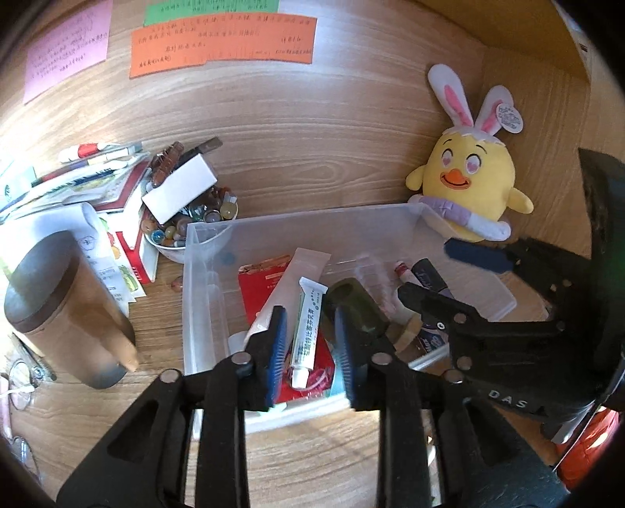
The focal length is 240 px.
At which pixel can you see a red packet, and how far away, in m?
(254, 289), 0.202 m

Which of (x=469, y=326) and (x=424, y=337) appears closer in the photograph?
(x=469, y=326)

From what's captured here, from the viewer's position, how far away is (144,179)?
188 millimetres

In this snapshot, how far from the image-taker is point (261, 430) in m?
0.139

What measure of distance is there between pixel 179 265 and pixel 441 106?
1.469 ft

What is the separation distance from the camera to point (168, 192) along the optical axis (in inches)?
7.49

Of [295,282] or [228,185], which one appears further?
[228,185]

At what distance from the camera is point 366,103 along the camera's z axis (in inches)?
10.68

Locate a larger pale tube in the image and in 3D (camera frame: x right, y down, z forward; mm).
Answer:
[297, 273], at (-13, 18, 202)

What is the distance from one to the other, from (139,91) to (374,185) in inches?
14.21

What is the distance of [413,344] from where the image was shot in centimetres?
20.3

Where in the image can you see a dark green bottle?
[351,301]

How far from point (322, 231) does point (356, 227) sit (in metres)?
0.037

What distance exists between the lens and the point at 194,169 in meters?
0.192

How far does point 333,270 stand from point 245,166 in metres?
0.166

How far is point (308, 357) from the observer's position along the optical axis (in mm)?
149

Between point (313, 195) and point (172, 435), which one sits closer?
point (172, 435)

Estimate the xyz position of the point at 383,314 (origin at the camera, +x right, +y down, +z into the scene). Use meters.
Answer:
(0.057, 0.050, 0.185)

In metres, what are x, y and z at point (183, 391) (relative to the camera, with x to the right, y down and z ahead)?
(-0.044, 0.047, 0.063)

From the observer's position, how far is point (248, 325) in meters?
0.202

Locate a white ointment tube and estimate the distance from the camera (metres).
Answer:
[308,328], 0.165 metres

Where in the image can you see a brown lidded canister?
[58, 304]

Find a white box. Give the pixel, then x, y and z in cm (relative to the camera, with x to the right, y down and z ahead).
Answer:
[179,191], at (-12.4, -5.7, 19.5)
